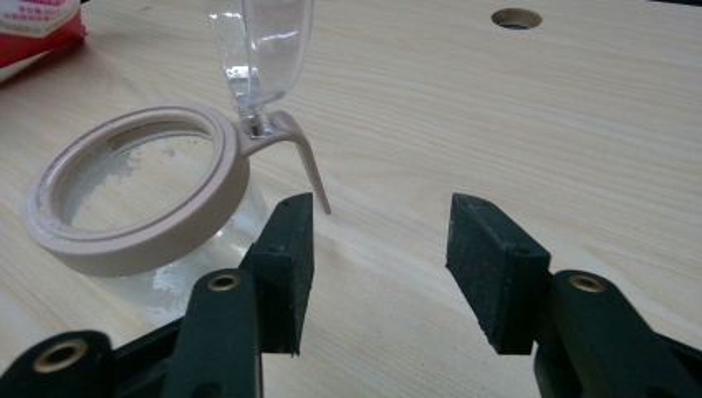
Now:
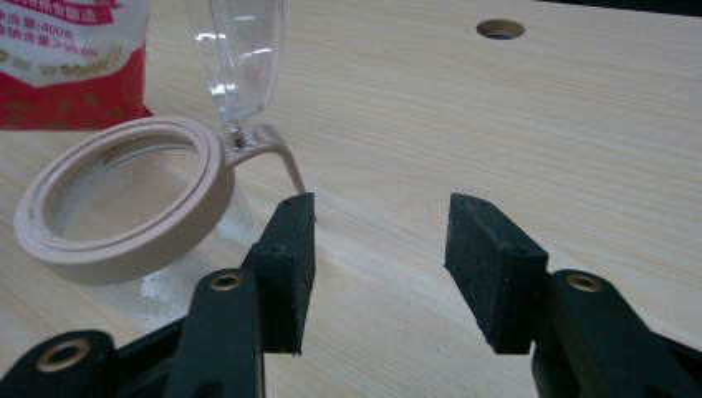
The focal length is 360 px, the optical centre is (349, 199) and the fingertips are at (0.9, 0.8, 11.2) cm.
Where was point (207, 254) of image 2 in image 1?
[221, 246]
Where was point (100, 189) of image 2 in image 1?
[108, 177]
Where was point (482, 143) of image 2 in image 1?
[499, 136]
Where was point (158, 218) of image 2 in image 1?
[170, 209]
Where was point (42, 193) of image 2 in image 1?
[49, 179]
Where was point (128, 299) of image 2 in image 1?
[138, 291]
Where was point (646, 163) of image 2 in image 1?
[668, 158]
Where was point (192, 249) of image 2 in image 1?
[207, 241]
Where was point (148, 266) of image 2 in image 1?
[160, 258]
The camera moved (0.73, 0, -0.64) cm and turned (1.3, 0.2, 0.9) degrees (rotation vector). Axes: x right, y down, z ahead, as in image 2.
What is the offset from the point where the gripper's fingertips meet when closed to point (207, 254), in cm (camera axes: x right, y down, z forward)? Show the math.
In image 1: (221, 246)
Lens distortion: small
Corrected for the turn = (221, 246) rotated by (-1.3, -0.2, -0.9) degrees = (220, 256)
Disparity in x = 220 − 207 = 13 px
Pixels from centre = 220 − 349 = -129 px
Depth = (focal length × move right − pixels from centre × move ahead) ÷ disparity = (360 × 0.73 − (-129) × (-0.64)) ÷ 13 = (262.8 − 82.56) ÷ 13 = 180.24 ÷ 13 = 13.9 cm
Right of the camera = (x − centre x) × depth ÷ focal length = (207 − 349) × 13.9 ÷ 360 = -5.5 cm
Down from the camera = (y − centre y) × depth ÷ focal length = (254 − 199) × 13.9 ÷ 360 = 2.1 cm
From the fingertips = (right, down, depth) − fingertips = (-5.5, 2.1, 13.9) − (0.9, 0.8, 11.2) = (-6.4, 1.3, 2.7) cm
Would closing now pinch that exact spot? no
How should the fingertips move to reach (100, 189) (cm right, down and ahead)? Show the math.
In image 1: (108, 177)
Lens distortion: small
Corrected for the turn = (108, 177) rotated by (-1.3, -0.2, -0.9) degrees = (106, 189)
Disparity in x = 106 − 100 = 6 px, too small to triangulate
Estimated depth ≈ 16.4 cm
Right of the camera ≈ -11.5 cm
Down from the camera ≈ -0.5 cm
From the fingertips = (right, down, depth) − fingertips = (-11.5, -0.5, 16.4) − (0.9, 0.8, 11.2) = (-12.4, -1.3, 5.2) cm
Would closing now pinch that exact spot? no
